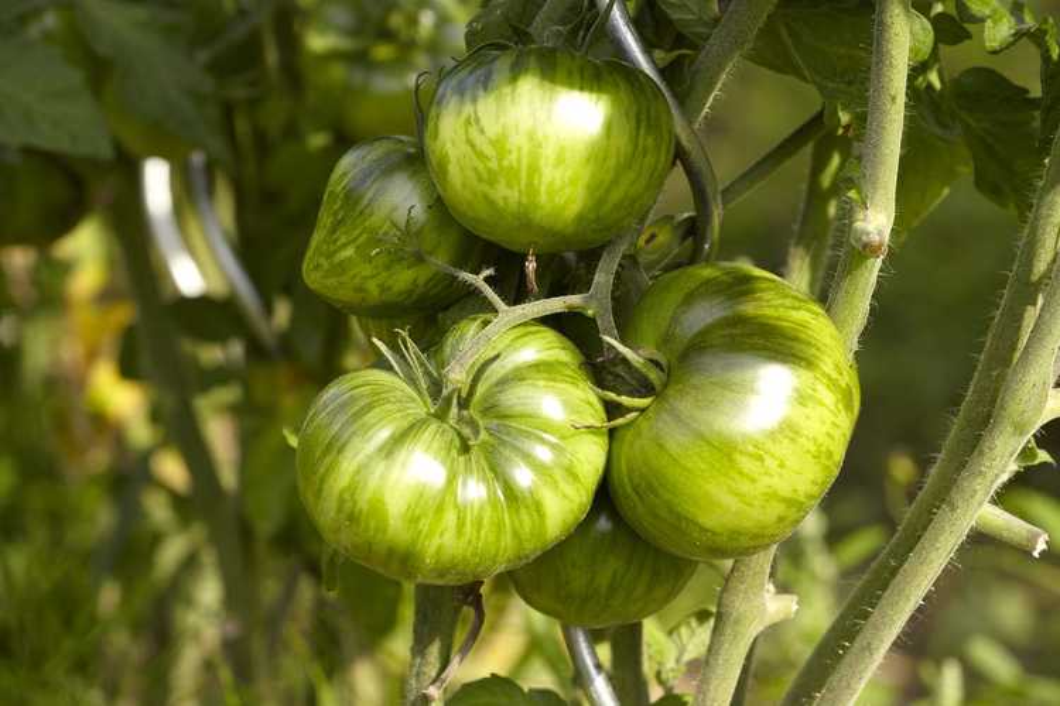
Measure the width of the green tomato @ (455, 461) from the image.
8.2 centimeters
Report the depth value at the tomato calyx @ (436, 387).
55.0 centimeters
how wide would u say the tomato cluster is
13.9 centimeters
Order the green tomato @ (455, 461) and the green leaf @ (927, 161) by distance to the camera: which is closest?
the green tomato
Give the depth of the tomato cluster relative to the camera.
53.9 centimeters
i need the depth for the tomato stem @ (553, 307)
54.8 centimeters
